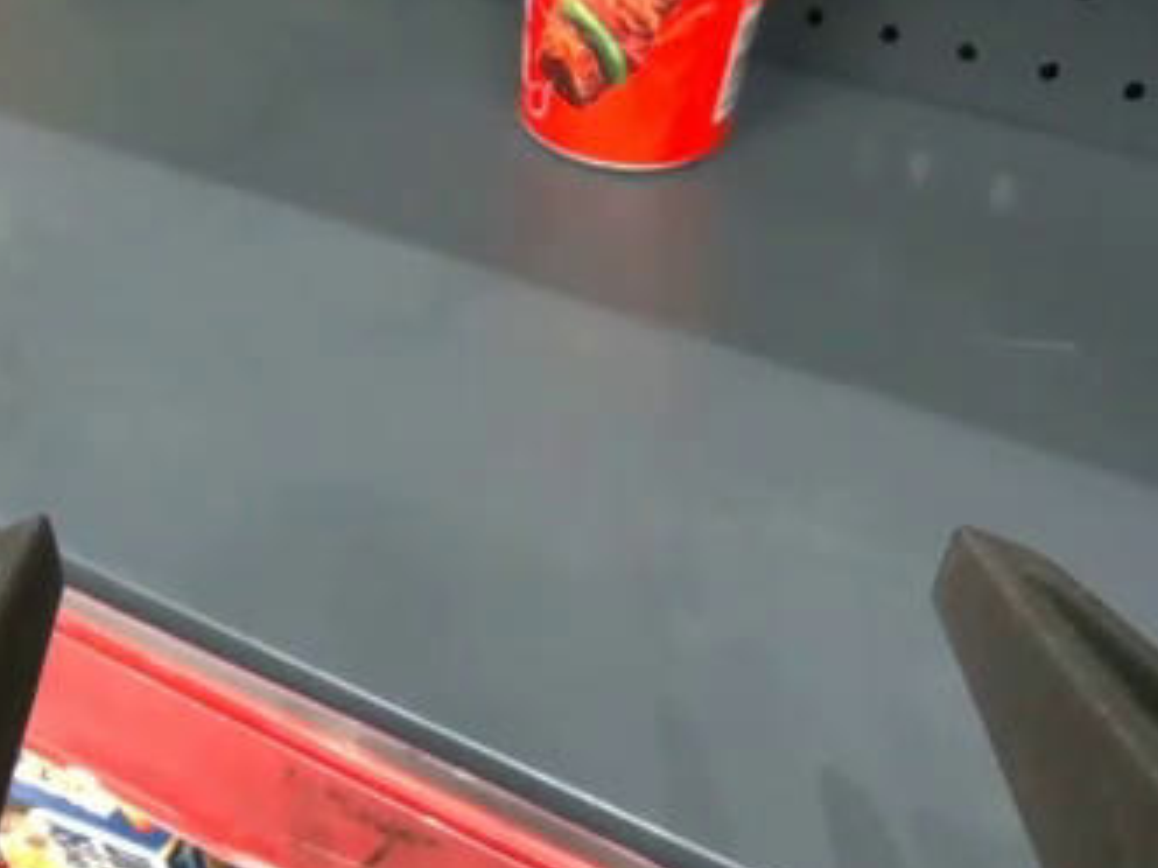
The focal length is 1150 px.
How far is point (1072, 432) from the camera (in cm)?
29.5
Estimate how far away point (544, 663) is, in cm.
24.7
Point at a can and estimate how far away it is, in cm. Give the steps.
Position in the image: (634, 29)
Edges: (523, 68), (739, 68)
Apparent span = 739 - 523 = 216 px
Real span ~ 6.6 cm
Distance from the camera = focal length * real span / apparent span = 1150 * 6.6 / 216 = 35.1 cm
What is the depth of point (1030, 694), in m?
0.104
